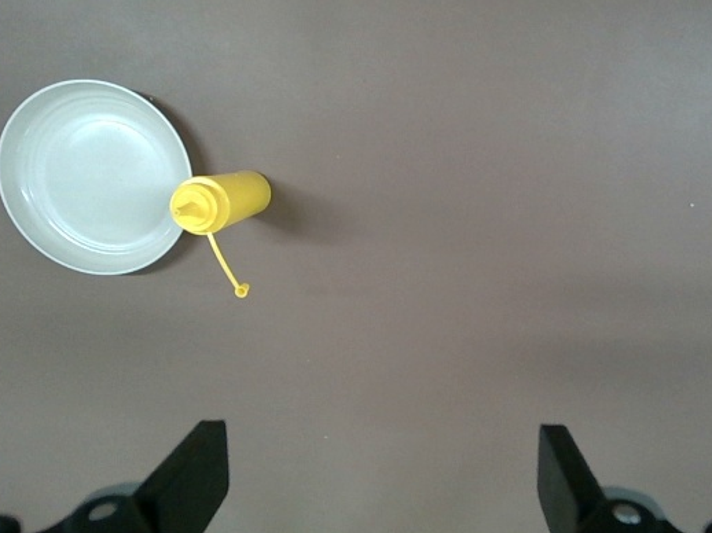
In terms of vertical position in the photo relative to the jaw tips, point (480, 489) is further down.
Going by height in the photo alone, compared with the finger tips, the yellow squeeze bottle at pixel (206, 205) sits higher.
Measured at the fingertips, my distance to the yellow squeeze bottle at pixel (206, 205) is 31 cm.
